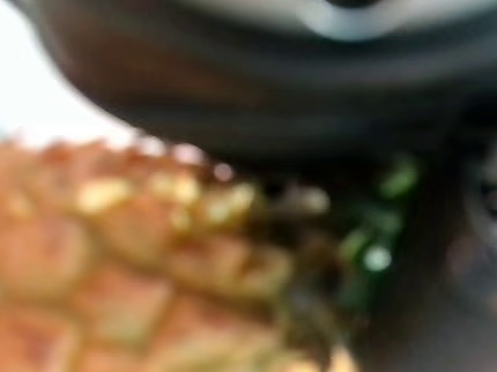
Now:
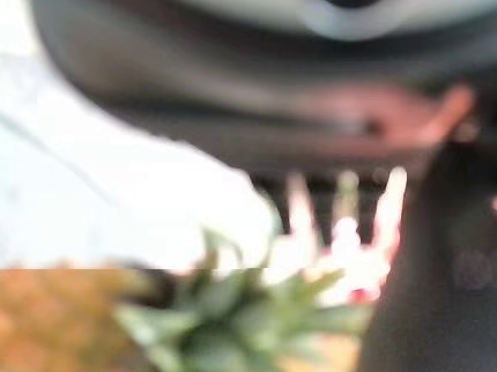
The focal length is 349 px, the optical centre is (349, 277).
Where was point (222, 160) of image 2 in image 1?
on the gripper
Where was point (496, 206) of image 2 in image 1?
moved
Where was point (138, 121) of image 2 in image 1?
on the gripper
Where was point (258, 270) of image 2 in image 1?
out of view
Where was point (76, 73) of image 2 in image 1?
on the gripper
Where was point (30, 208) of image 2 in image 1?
out of view
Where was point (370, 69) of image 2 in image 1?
on the gripper
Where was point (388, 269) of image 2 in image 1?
moved
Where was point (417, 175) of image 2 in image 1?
on the gripper
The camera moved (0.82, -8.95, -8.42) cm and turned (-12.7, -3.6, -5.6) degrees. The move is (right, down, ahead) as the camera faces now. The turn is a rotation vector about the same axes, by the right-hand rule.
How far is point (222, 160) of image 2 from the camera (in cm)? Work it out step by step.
Match in image 1: it moves with the camera, so can't triangulate
Estimated depth ≈ 6.7 cm
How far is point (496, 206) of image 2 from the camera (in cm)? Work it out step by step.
Match in image 1: it moved, so can't triangulate
Estimated depth ≈ 4.8 cm
